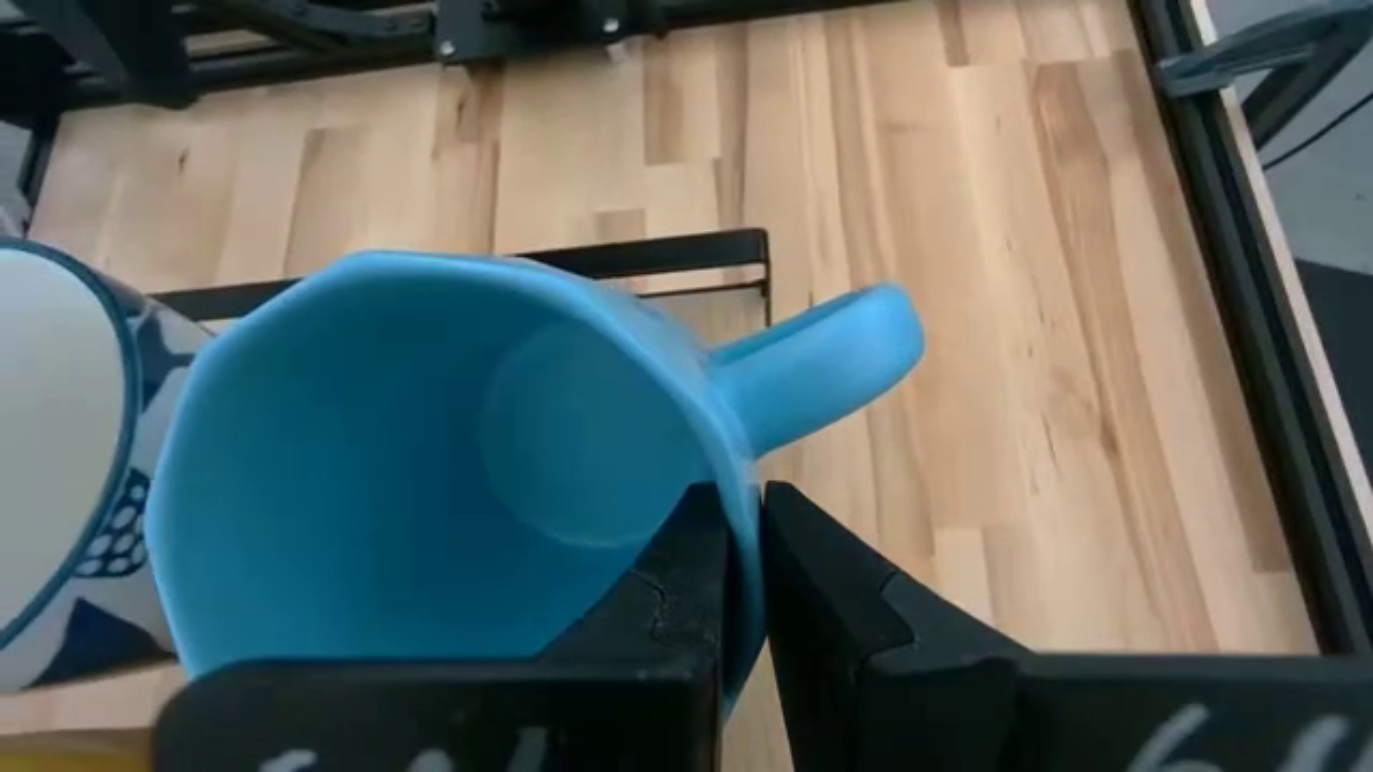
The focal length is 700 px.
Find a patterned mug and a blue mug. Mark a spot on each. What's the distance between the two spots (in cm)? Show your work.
Patterned mug: pixel (97, 346), depth ≈ 13.2 cm
Blue mug: pixel (455, 419), depth ≈ 14.9 cm
Difference in the image plane ≈ 6.5 cm
Depth difference = 14.9 - 13.2 = 1.7 cm
Straight-line distance = sqrt(difference in the image plane^2 + depth difference^2) = sqrt(6.5^2 + 1.7^2) = 6.7 cm
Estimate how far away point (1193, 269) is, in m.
0.370
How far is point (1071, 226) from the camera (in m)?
0.387
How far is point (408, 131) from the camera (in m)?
0.471
